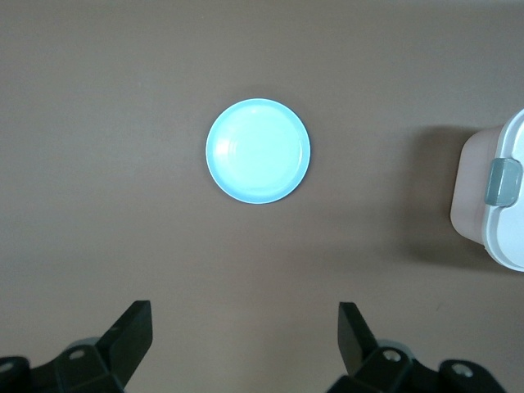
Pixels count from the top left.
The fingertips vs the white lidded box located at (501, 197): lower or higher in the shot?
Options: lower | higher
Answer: lower
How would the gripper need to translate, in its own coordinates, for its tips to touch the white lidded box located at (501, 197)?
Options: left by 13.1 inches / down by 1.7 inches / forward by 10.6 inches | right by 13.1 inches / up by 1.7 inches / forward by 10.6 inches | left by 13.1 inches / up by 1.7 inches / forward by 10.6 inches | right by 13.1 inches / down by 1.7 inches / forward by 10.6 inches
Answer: right by 13.1 inches / up by 1.7 inches / forward by 10.6 inches
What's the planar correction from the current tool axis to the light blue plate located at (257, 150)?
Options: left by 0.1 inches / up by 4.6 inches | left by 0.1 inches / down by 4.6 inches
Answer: left by 0.1 inches / up by 4.6 inches
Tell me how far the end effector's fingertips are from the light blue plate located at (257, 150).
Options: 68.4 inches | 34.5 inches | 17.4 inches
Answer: 17.4 inches
